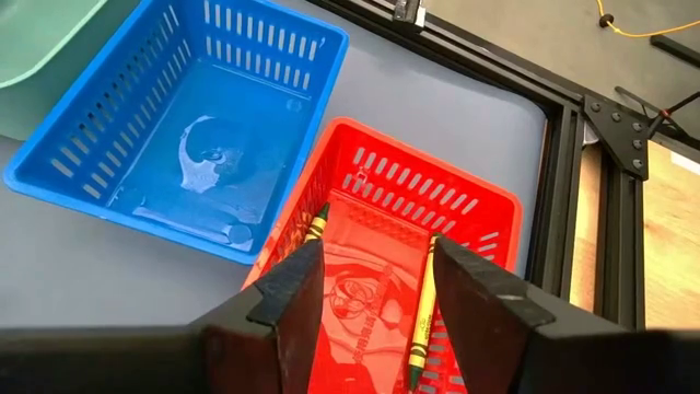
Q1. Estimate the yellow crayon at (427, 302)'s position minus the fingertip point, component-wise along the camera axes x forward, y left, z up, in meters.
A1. (0.100, -0.035, -0.044)

